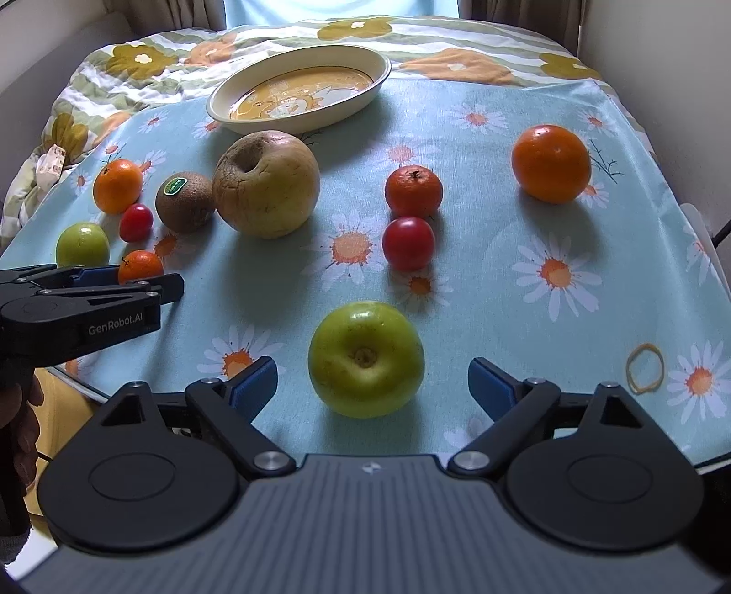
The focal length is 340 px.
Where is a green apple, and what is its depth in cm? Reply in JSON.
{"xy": [366, 353], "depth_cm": 12.4}
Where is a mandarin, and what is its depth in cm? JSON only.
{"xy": [552, 163], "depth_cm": 19.4}
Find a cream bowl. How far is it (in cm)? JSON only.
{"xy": [366, 60], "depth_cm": 33.0}
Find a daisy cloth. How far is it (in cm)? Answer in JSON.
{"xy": [542, 289], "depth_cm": 18.8}
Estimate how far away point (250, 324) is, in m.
0.19
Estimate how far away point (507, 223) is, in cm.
21.7
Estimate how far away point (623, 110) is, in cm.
55.5
